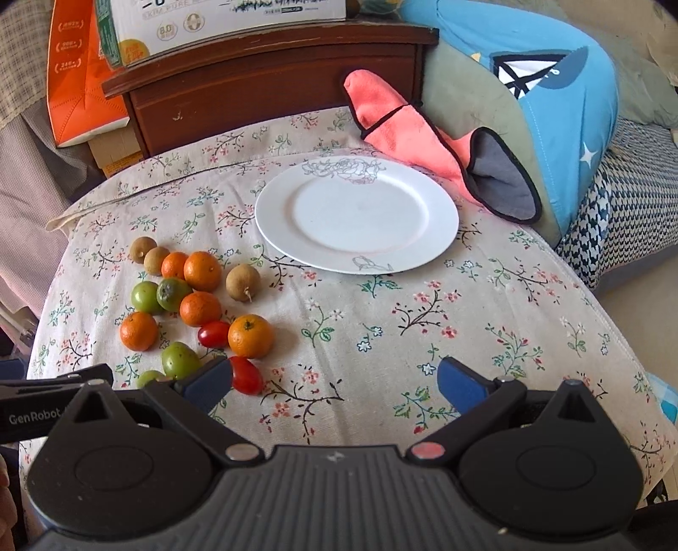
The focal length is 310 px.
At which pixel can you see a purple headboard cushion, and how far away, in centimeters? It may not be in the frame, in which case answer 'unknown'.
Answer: unknown
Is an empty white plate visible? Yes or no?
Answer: Yes.
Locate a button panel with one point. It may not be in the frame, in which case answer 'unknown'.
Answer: unknown
